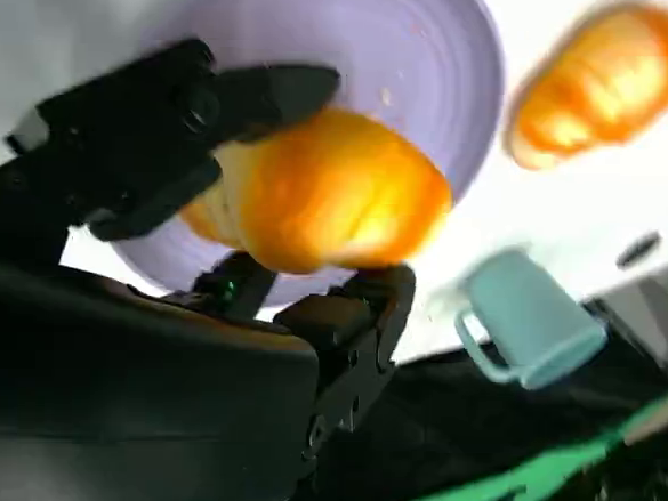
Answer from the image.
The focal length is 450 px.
how far away is the plate near <419, 48> from pixel <474, 237>
A. 7.1 in
B. 4.9 in
A
how far away is pixel <561, 74> from pixel <455, 259>
A. 6.4 in
B. 3.8 in
A
how far away is pixel <590, 272> from pixel <642, 258>
A. 3.3 in
B. 1.3 in
C. 0.8 in
D. 2.0 in
A
how far away is pixel <638, 395> from pixel <364, 7>
A. 34.9 in
B. 63.7 in
A
